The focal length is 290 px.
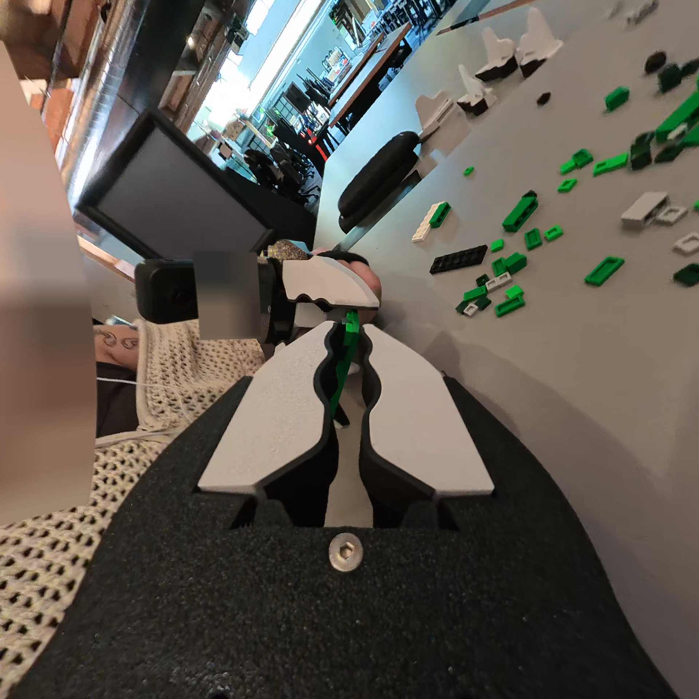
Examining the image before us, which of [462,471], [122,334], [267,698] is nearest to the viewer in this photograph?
[267,698]

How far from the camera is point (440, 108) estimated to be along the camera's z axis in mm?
512

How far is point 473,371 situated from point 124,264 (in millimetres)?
5292

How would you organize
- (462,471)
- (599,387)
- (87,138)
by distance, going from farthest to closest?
(87,138) > (599,387) > (462,471)

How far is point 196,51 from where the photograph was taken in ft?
15.573

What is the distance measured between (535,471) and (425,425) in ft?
0.085

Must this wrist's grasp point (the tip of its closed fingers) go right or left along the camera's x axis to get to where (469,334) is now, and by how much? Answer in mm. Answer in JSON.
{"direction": "right", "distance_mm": 81}

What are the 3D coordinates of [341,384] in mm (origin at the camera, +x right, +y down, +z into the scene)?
(-4, 17, 139)

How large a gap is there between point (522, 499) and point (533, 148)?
0.302 m

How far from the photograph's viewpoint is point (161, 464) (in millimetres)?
67

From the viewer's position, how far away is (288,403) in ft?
0.274

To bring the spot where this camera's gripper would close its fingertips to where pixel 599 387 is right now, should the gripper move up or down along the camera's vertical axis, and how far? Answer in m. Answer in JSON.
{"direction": "down", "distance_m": 0.026}

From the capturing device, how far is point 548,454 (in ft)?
0.428

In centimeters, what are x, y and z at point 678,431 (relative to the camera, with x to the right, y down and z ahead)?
(11.9, 3.0, 10.6)

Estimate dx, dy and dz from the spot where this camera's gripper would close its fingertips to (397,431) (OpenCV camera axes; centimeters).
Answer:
(1.2, 3.1, -6.8)

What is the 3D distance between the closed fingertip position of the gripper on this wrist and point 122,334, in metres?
0.369

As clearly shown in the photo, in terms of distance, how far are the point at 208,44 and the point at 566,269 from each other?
23.492 ft

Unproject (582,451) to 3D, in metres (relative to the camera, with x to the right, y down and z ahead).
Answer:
(0.097, 0.043, 0.123)

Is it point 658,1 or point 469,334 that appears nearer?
point 469,334

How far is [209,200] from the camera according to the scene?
2.023 feet

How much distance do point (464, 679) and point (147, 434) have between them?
0.278 metres

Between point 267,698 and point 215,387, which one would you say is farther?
point 215,387

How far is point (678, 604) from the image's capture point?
88 millimetres

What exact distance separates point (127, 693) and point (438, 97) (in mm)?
694

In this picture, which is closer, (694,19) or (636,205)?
(636,205)

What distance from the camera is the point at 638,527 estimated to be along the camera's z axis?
0.101 meters

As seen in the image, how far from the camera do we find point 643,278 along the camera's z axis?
5.47 inches
